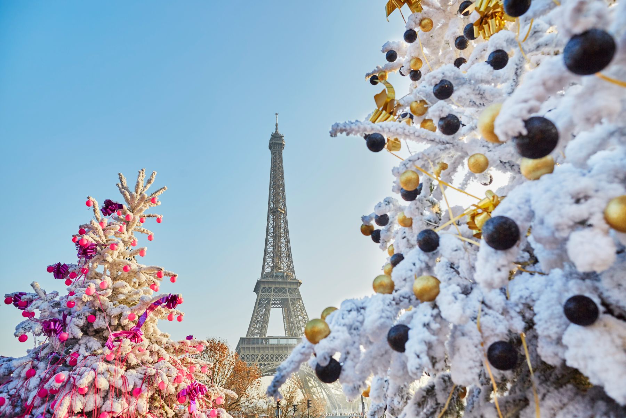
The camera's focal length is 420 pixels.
Comparing the gold bauble near (489, 122) with the black ornament ball near (589, 52), the nearer to the camera is the black ornament ball.
The real-world distance between the magenta foil bow near (142, 319) and the gold bauble near (489, 122) is approximately 2.27 m.
In this photo, of the magenta foil bow near (142, 319) and pixel (415, 14), the more distant one is the magenta foil bow near (142, 319).
The distance from the camera to pixel (62, 340) is 2.30 m.
Between pixel (132, 272) and pixel (487, 265), the object deeper in the scene is pixel (132, 272).
